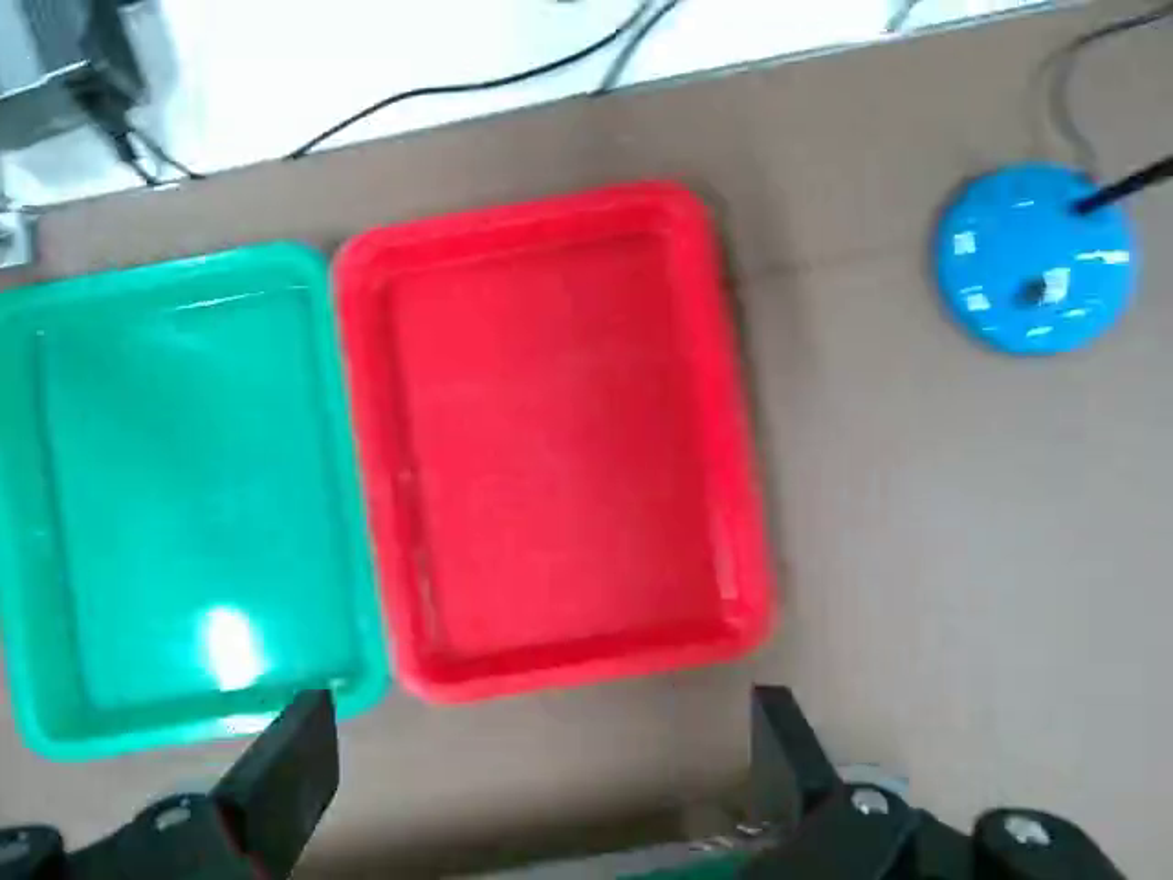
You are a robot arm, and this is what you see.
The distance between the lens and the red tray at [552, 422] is 51.5 cm.
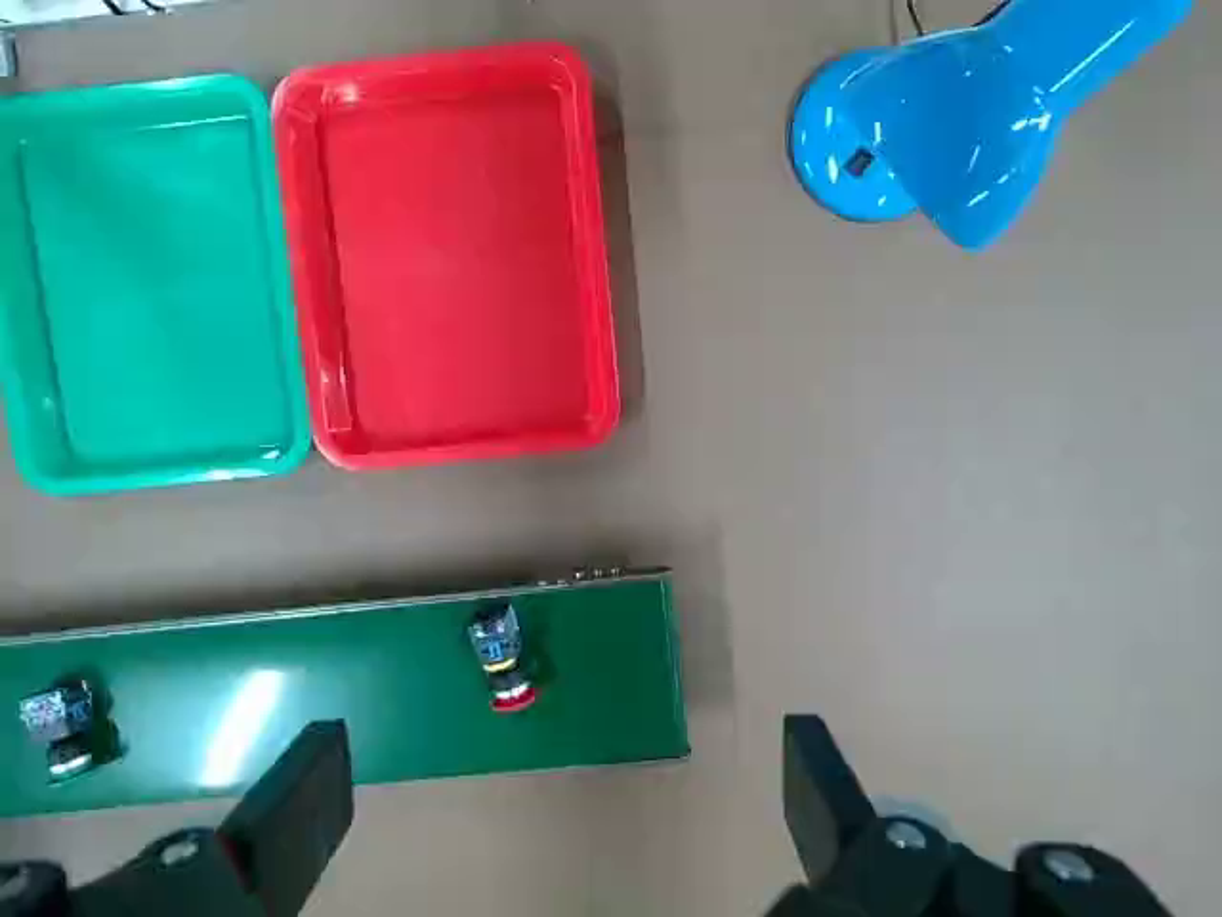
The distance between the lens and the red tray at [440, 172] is 63.1 cm.
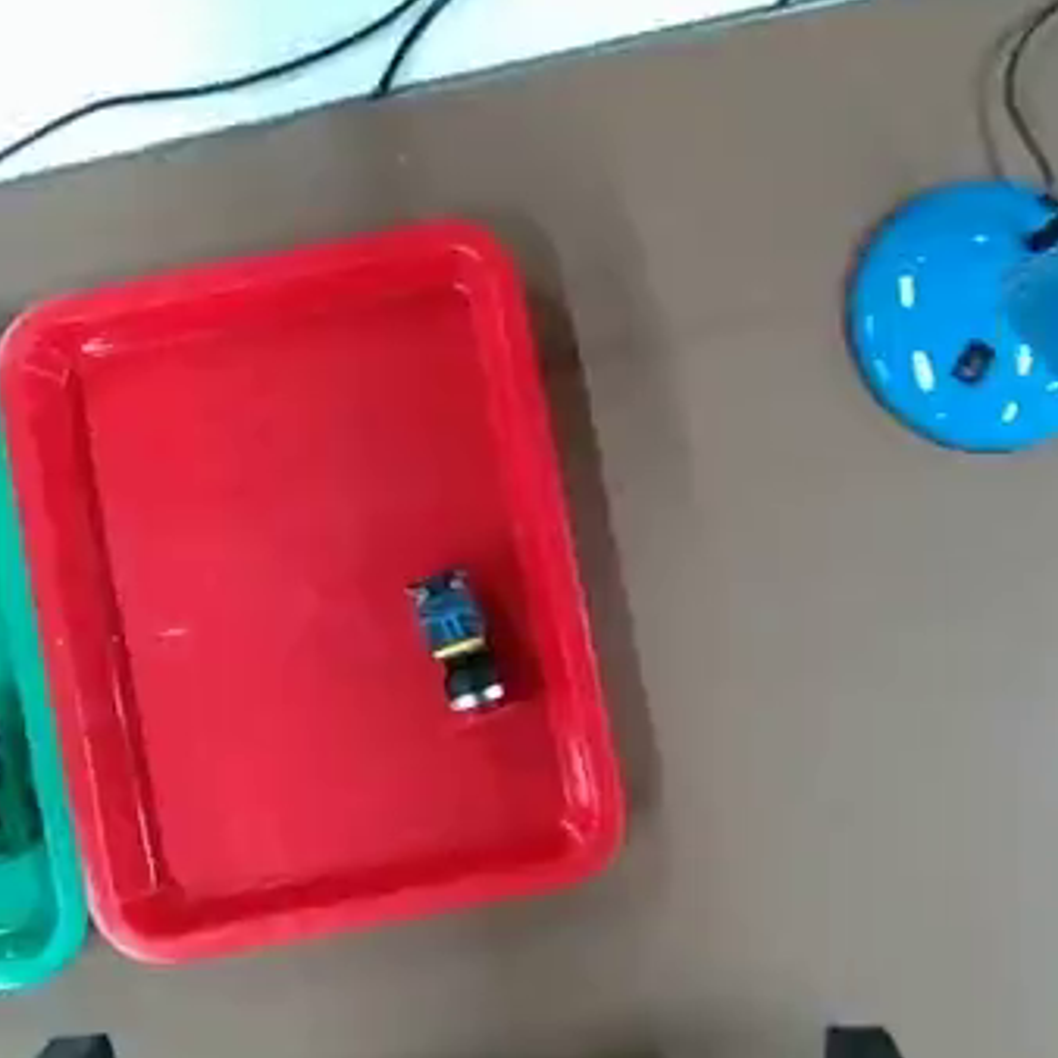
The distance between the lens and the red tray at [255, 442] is 62.2 cm.
